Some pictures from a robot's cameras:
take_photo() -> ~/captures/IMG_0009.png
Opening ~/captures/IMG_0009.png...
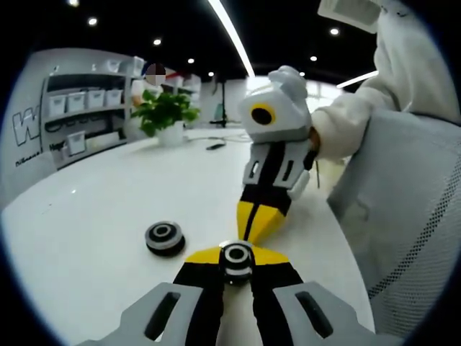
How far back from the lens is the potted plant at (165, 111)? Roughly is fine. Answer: 623mm
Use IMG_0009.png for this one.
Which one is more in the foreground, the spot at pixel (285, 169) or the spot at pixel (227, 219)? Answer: the spot at pixel (285, 169)
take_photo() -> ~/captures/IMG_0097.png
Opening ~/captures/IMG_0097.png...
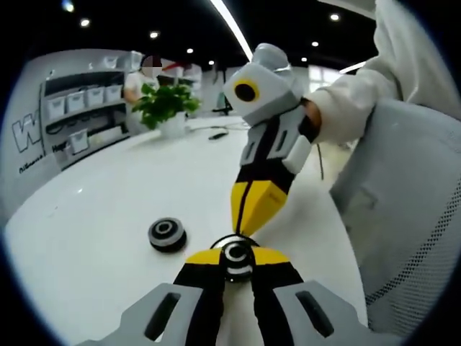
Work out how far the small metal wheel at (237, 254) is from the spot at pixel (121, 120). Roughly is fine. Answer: 3015mm
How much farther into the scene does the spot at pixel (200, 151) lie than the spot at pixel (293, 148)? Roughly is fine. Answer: 337mm
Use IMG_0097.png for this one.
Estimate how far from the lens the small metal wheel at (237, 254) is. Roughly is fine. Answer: 123mm
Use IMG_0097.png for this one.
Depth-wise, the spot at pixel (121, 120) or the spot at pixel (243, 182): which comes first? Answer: the spot at pixel (243, 182)
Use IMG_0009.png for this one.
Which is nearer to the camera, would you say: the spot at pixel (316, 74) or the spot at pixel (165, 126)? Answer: the spot at pixel (165, 126)
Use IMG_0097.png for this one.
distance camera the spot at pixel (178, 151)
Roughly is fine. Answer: 478mm
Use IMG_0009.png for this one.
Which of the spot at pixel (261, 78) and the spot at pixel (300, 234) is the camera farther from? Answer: the spot at pixel (261, 78)
